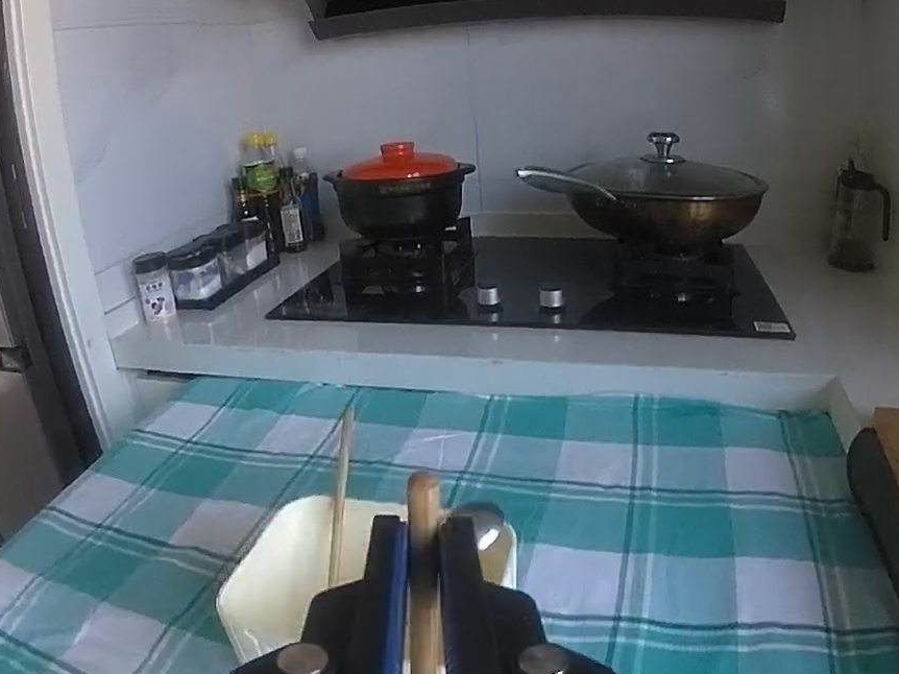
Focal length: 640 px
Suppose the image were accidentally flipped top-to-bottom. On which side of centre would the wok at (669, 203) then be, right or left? Right.
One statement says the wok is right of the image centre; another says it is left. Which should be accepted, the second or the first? The first.
